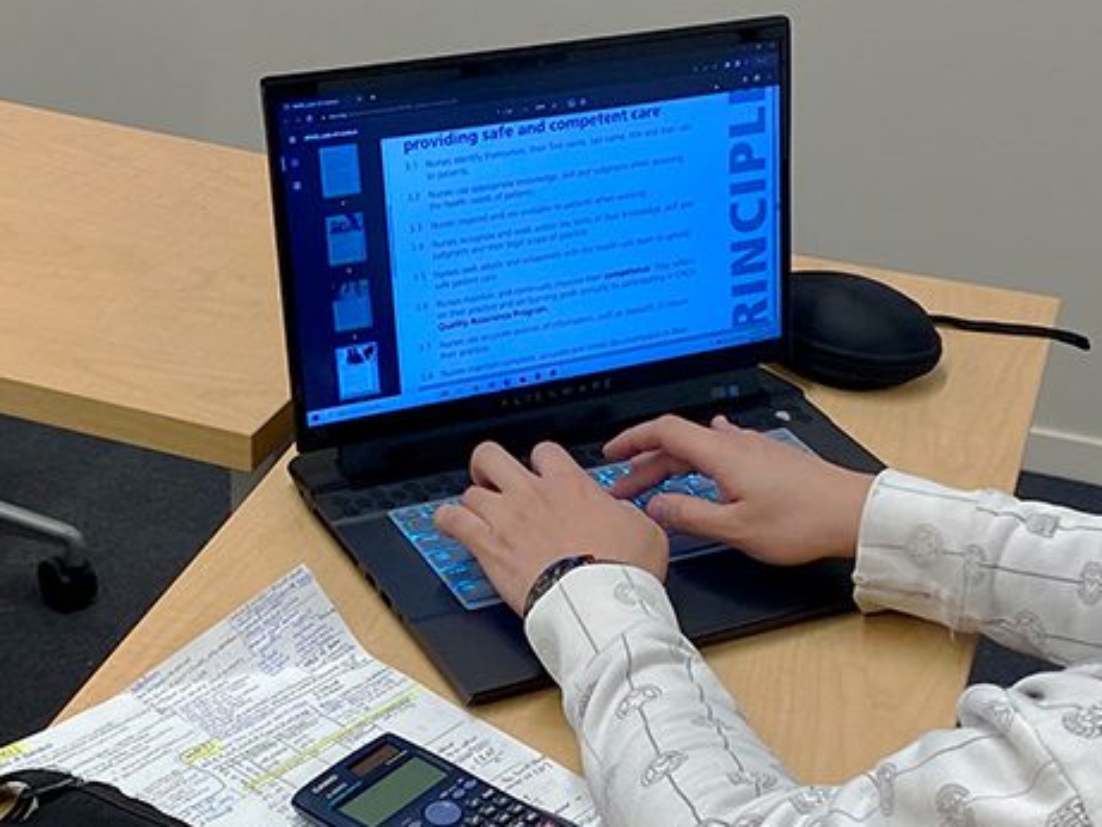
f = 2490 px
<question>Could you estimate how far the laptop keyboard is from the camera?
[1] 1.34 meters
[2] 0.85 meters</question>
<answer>1</answer>
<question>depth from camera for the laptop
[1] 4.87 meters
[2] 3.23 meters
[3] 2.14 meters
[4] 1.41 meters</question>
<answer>4</answer>
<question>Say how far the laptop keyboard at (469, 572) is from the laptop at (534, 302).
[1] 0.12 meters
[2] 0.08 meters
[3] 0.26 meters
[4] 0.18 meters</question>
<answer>4</answer>
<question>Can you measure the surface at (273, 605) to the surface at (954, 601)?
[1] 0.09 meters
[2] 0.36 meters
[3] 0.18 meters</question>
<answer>2</answer>
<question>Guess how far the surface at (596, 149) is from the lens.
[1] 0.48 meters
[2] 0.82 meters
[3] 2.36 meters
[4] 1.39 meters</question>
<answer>4</answer>
